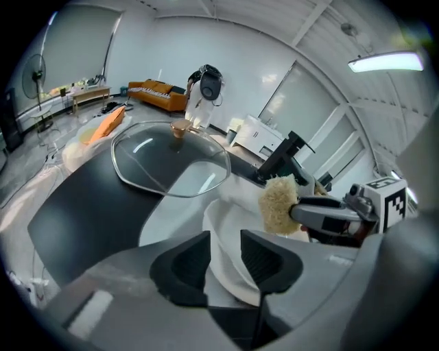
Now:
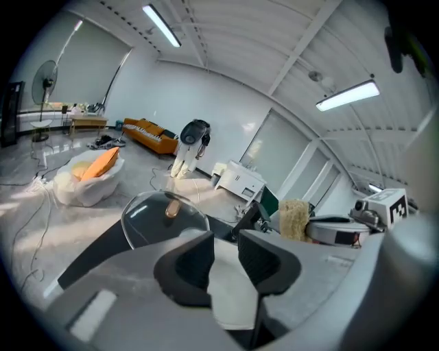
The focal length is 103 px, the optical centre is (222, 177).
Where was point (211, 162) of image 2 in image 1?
[226, 118]
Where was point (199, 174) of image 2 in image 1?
[213, 131]
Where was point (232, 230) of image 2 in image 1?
[257, 170]
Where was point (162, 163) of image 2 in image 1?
[174, 121]
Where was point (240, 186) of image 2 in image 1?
[258, 143]
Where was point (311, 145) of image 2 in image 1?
[338, 110]
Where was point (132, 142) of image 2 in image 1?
[140, 105]
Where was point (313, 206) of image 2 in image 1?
[331, 177]
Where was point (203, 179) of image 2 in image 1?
[218, 136]
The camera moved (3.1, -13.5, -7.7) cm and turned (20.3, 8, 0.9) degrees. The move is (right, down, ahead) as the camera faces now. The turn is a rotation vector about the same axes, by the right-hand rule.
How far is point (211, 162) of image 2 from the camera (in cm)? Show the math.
In image 1: (226, 118)
Lens distortion: too large to triangulate
Depth by eye ≈ 268.1 cm
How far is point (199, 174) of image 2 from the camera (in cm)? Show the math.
In image 1: (213, 131)
Lens distortion: small
Corrected for the turn = (213, 131) rotated by (-20.3, -8, -0.9) degrees = (199, 170)
Parallax in y = 170 - 174 = -4 px, too small to triangulate
Depth by eye ≈ 258.3 cm
